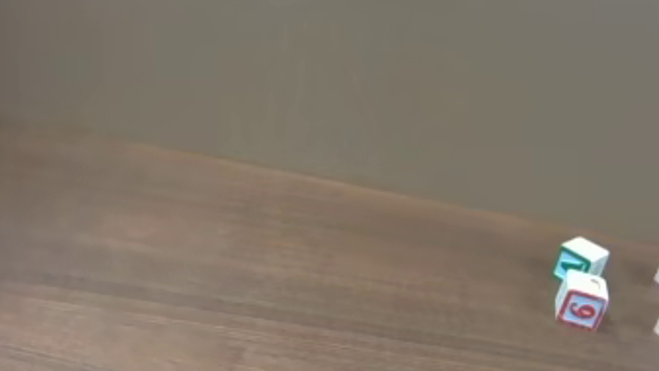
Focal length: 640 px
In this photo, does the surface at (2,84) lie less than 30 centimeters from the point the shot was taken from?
nope
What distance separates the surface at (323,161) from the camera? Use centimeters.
63.3
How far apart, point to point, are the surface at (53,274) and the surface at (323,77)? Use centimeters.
29.6
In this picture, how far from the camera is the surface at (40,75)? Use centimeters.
64.1
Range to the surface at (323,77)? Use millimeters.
601
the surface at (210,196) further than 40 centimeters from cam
yep
